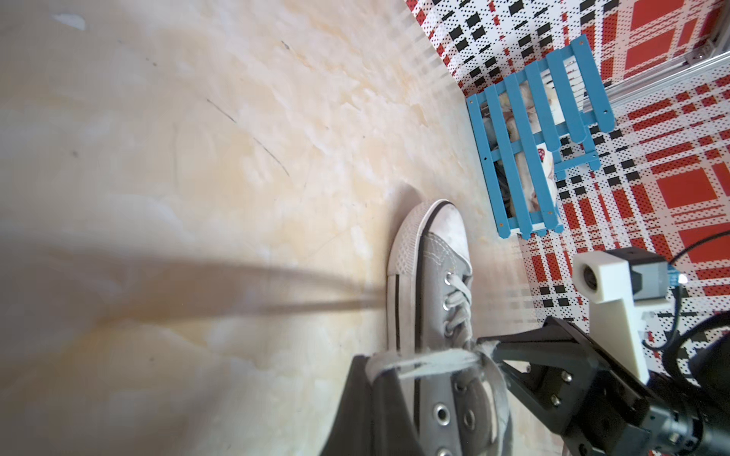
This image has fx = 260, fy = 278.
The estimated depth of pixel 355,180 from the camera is 18.6 centimetres.
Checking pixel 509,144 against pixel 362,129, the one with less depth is pixel 362,129.
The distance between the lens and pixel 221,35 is 12.8 centimetres.
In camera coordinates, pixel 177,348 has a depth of 8.6 centimetres.
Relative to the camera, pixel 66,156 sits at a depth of 7.7 centimetres.
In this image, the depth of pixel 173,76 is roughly 10.6 centimetres.
